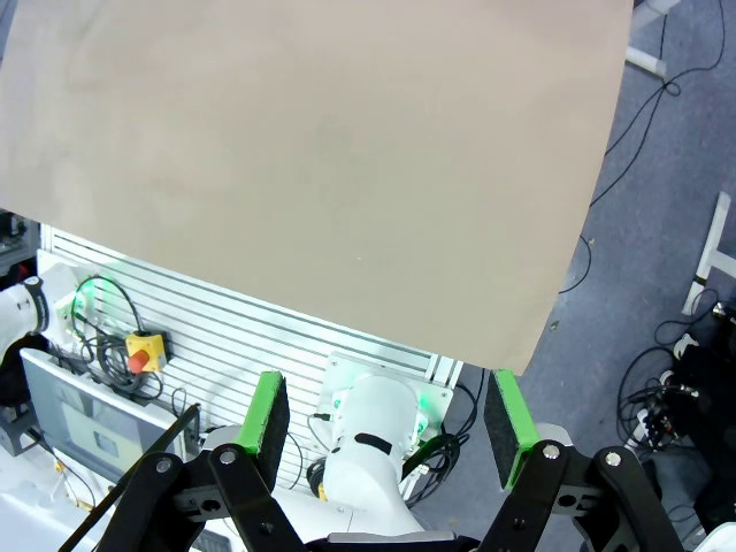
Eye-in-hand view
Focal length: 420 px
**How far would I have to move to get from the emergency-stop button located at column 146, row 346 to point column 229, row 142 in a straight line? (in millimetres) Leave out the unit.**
488

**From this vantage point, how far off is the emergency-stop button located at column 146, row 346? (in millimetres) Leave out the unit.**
782

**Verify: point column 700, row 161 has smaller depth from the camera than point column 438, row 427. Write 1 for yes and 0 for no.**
0

